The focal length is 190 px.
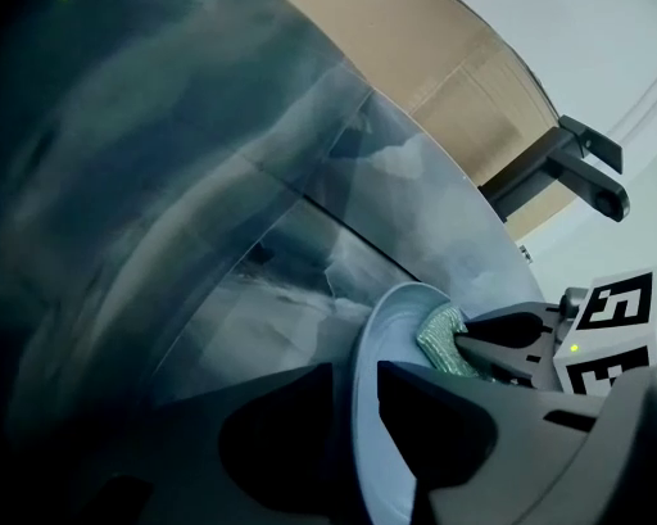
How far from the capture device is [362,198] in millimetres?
194

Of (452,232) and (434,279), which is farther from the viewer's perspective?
(434,279)

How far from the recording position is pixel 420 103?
210 mm

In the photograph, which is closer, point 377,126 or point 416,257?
point 377,126

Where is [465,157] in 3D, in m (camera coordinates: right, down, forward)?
(0.203, -0.164, 0.233)

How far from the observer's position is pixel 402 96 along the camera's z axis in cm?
21.3

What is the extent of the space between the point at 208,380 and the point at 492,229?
26.8cm

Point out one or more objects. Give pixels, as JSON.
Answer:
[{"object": "plate", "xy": [385, 460]}]

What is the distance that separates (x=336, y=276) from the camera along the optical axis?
0.169 m

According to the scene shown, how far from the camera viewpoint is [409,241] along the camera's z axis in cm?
21.0

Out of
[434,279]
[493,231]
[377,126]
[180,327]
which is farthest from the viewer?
[434,279]

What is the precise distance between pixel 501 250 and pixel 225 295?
273mm

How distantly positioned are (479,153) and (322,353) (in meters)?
0.337

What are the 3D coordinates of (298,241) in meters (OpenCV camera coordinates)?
(-0.026, -0.018, 0.168)

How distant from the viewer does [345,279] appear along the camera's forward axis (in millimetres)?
173

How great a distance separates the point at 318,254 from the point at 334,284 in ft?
0.101

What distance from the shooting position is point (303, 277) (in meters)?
0.148

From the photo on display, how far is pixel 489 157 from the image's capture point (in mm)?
217
